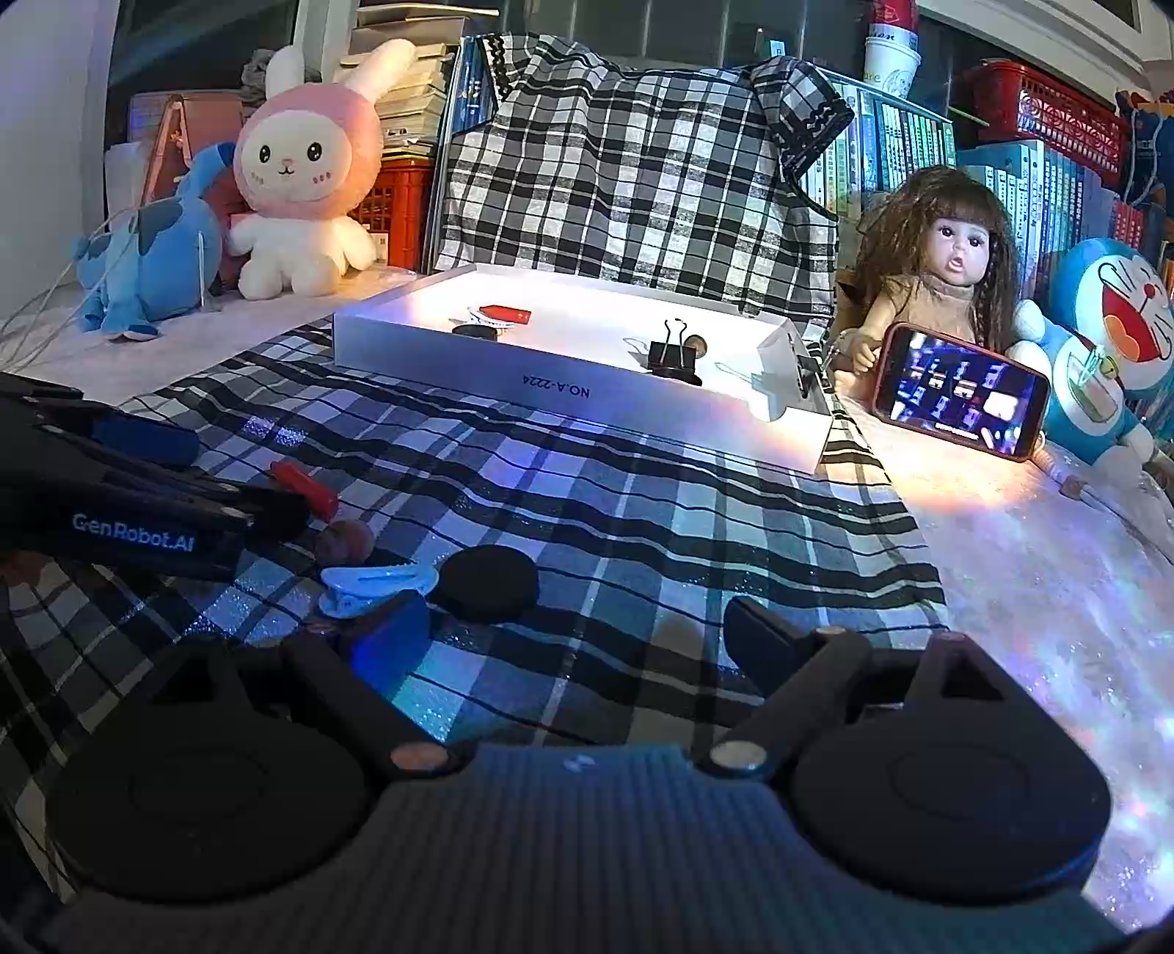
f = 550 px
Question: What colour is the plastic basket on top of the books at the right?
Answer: The basket is red.

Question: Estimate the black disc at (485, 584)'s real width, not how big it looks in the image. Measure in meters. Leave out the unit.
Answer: 0.033

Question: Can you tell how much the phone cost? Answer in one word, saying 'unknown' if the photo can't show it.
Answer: Unknown

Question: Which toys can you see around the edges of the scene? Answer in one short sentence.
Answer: I can see a pink and white rabbit plush, a blue plush animal, a doll with long brown hair and a blue and white Doraemon plush.

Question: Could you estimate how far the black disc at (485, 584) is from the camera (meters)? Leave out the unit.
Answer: 0.174

